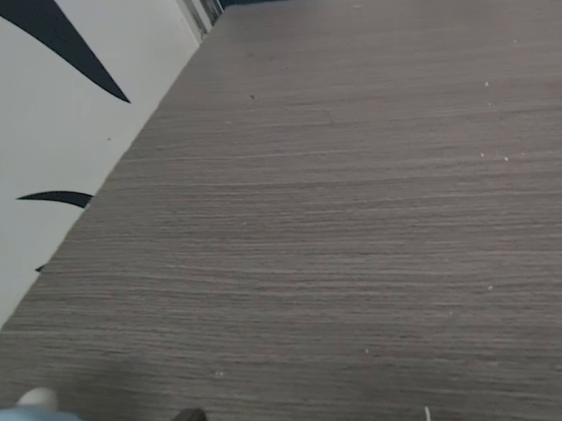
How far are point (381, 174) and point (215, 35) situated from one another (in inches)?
10.83

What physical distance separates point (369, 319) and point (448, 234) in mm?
60

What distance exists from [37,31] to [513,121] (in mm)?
374

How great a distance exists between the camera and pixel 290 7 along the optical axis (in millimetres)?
446

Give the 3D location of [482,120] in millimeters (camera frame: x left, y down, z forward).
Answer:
(-134, -57, 255)

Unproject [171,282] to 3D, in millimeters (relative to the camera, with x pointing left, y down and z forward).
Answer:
(56, 38, 270)

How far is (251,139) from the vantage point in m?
0.33

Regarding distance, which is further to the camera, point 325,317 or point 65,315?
point 65,315

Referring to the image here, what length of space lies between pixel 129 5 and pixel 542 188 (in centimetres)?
43.1

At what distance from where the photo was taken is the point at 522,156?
8.81 inches

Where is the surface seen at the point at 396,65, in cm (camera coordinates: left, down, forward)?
(-9.4, -11.2, 32.8)

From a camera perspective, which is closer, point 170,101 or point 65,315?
point 65,315

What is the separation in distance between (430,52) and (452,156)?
121 mm

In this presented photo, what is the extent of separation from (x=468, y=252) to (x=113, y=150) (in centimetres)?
36.2

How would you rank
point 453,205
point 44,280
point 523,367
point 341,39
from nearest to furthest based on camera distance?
1. point 523,367
2. point 453,205
3. point 44,280
4. point 341,39

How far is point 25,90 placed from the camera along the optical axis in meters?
0.39

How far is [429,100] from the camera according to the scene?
286 mm

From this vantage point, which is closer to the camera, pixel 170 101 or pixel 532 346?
pixel 532 346

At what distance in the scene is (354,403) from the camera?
18.3 cm

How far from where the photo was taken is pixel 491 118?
253 mm

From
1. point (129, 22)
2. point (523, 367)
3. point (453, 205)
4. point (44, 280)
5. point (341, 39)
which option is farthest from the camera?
point (129, 22)

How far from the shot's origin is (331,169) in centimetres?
27.9

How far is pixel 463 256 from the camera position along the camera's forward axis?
20.2cm
